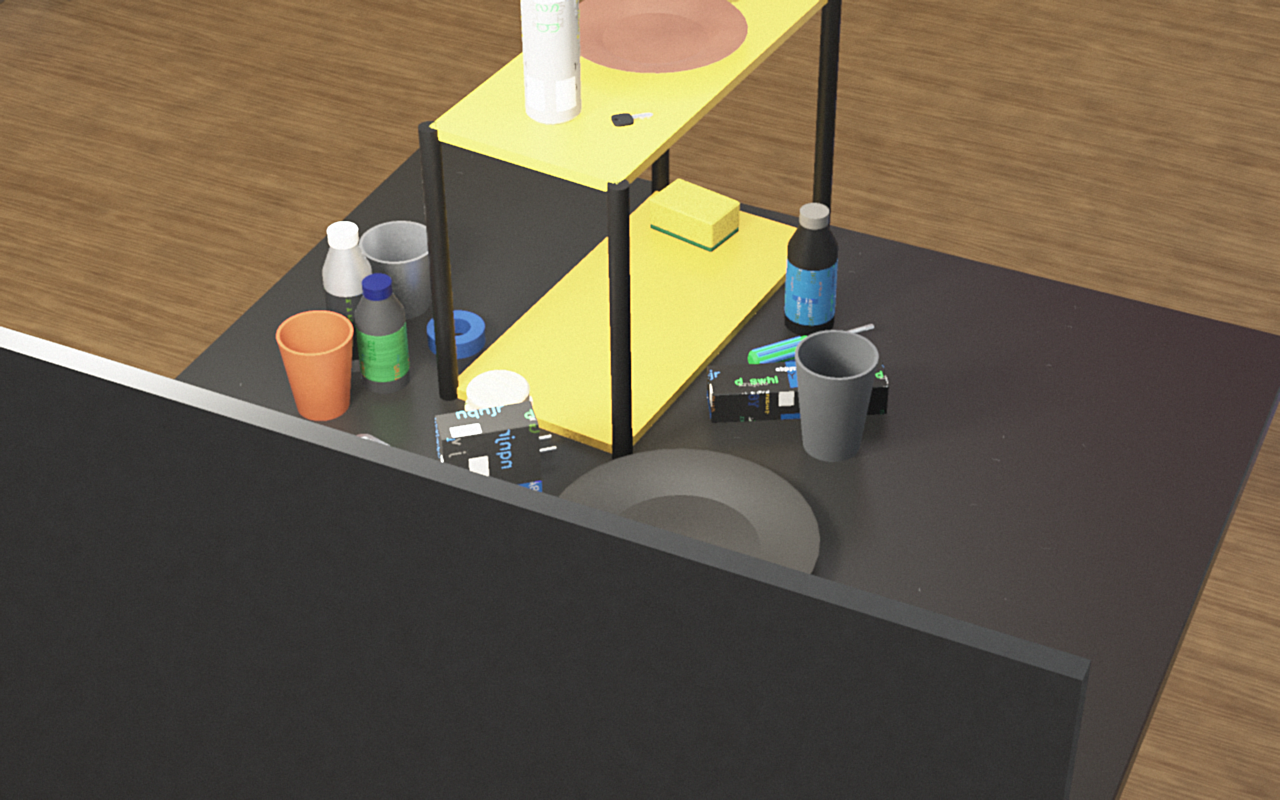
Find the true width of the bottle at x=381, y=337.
around 0.05 metres
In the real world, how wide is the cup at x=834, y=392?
around 0.07 metres
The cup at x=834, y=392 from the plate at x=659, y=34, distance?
around 0.41 metres
